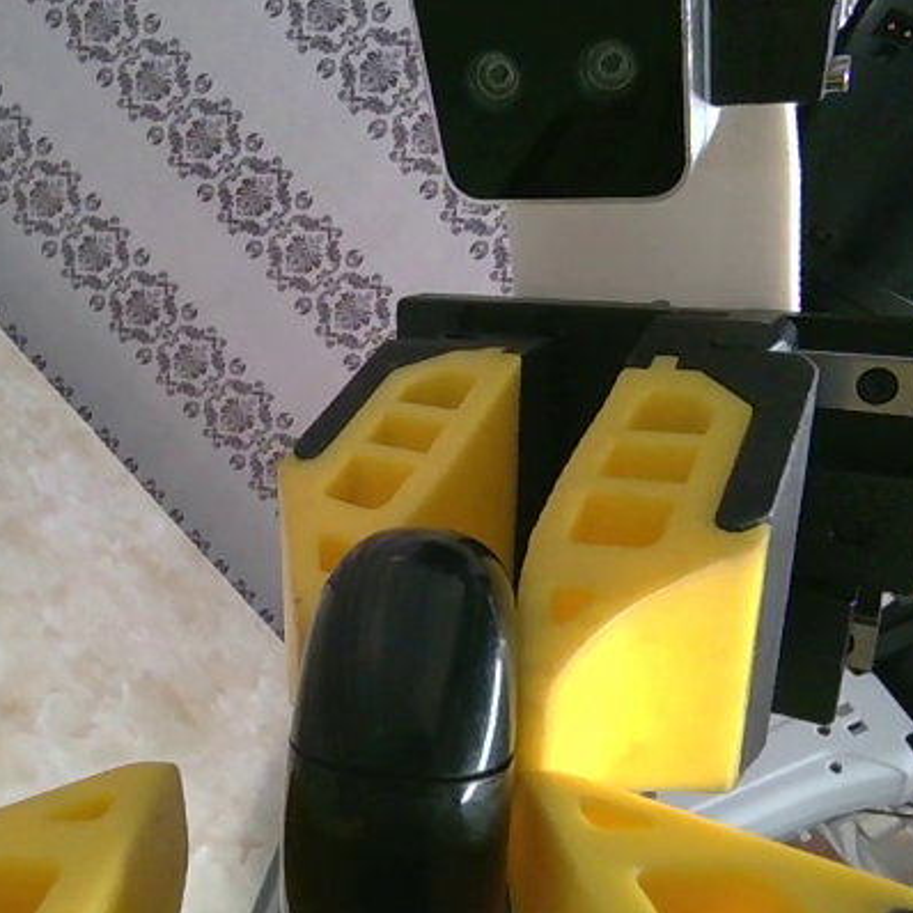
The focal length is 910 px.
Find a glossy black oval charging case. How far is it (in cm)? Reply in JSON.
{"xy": [395, 824], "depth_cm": 7.5}
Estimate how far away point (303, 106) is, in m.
0.691
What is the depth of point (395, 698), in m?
0.077
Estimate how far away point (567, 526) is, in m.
0.107
